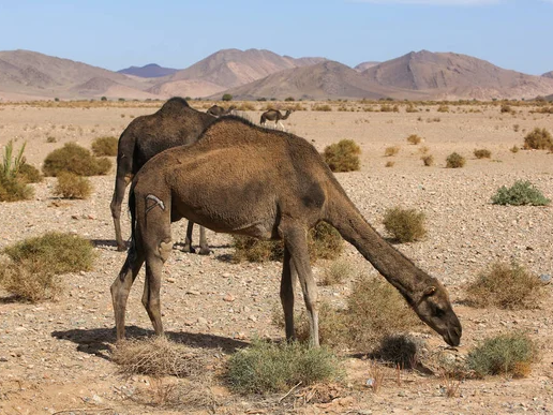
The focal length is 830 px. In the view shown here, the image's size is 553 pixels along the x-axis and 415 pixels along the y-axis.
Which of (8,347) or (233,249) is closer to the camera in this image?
(8,347)

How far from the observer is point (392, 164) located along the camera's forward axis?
27.6 m

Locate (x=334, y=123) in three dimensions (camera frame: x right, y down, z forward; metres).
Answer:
(3.61, -5.17, 51.24)

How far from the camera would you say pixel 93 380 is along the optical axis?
7.96 m

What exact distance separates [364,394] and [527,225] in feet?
29.1

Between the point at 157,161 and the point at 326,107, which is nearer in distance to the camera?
the point at 157,161

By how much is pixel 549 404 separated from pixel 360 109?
68.4 m

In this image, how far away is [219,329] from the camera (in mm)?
9964

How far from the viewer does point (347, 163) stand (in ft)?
85.7

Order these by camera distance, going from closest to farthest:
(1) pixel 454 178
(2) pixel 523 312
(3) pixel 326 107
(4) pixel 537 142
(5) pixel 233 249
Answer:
(2) pixel 523 312
(5) pixel 233 249
(1) pixel 454 178
(4) pixel 537 142
(3) pixel 326 107

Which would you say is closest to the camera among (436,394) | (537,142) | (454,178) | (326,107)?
(436,394)

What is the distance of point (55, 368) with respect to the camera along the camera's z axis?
8.23m

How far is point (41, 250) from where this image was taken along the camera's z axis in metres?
12.5

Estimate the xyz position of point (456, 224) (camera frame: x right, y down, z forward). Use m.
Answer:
(3.42, 0.33, 15.76)

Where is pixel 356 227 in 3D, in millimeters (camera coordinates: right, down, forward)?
(799, 204, 8294)

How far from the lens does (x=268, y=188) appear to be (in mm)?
8219

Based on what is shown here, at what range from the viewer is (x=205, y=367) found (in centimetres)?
821

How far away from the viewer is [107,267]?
13.0m

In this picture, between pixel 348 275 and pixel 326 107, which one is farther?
pixel 326 107

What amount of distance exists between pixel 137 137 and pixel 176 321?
3.97 metres

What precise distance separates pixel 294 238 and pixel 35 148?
27.6 meters

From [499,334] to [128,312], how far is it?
15.0ft

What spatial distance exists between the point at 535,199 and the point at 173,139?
8.48 metres
